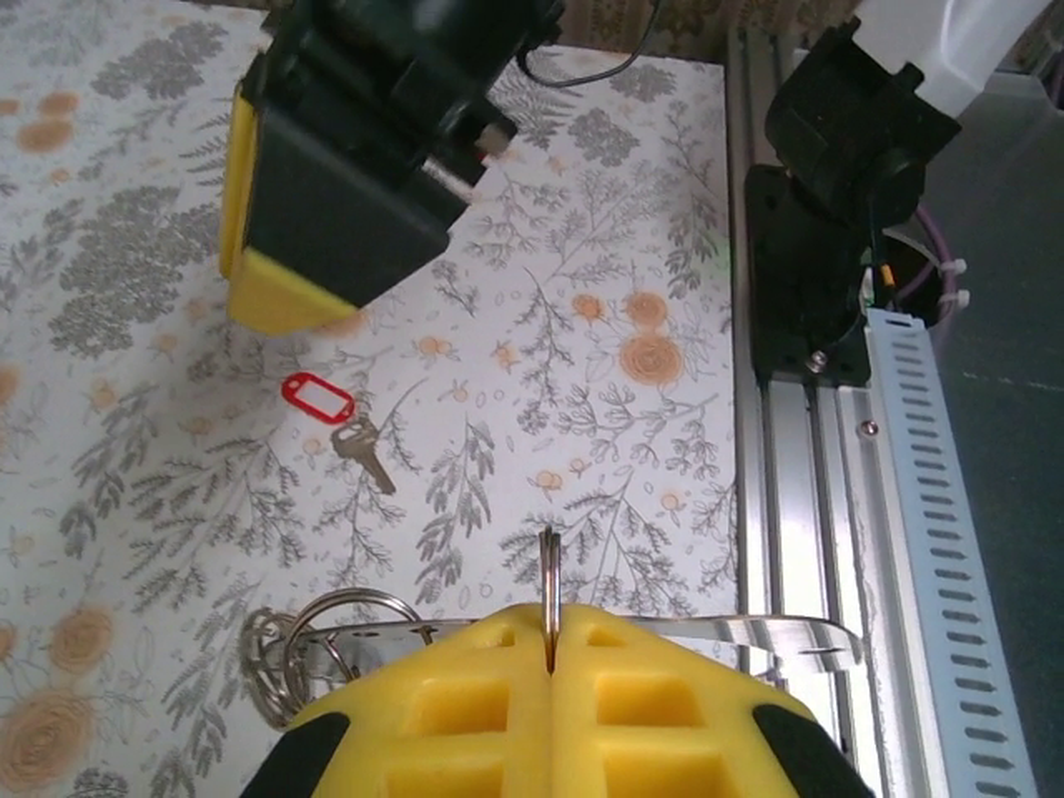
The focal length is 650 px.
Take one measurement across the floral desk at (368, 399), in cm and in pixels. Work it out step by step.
Actual size ≈ 42.5 cm
Opposite edges: (12, 399), (732, 399)
Apparent size = 732 - 12 = 720 px
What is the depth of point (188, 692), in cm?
29.5
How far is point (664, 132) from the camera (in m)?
0.534
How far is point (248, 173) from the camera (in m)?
0.213
